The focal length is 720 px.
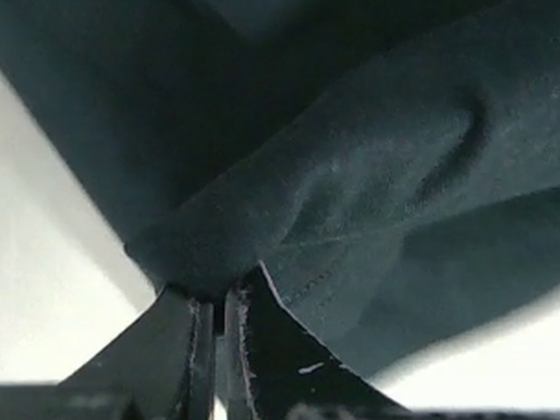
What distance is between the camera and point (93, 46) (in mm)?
171

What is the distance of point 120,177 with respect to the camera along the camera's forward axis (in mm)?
184

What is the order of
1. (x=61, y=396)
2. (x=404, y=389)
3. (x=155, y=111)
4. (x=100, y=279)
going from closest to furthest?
(x=61, y=396), (x=155, y=111), (x=100, y=279), (x=404, y=389)

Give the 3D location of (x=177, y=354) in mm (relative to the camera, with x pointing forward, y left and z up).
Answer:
(89, 13, -18)

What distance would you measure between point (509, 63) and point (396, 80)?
2.2cm

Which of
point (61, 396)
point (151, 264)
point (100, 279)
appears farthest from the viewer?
point (100, 279)

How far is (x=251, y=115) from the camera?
0.603 feet

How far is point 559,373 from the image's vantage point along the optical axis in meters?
0.28

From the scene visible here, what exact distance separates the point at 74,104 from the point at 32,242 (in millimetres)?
44

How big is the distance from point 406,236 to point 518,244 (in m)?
0.04

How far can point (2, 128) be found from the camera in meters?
0.18

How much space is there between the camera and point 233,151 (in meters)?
0.18

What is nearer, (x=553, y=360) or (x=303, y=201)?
(x=303, y=201)

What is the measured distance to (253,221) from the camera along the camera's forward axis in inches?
5.55

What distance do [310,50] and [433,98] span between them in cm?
4.4

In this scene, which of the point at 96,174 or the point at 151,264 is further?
the point at 96,174

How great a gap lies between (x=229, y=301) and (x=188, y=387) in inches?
1.28

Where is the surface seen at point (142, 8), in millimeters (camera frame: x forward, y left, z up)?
(170, 33, 49)

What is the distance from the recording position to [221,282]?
0.12m

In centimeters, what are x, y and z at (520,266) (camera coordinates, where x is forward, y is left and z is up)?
(21.9, -7.0, -1.6)

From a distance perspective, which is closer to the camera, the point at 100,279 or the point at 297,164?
the point at 297,164

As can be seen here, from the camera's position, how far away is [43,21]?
16.5 centimetres

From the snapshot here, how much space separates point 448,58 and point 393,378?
13.2 centimetres
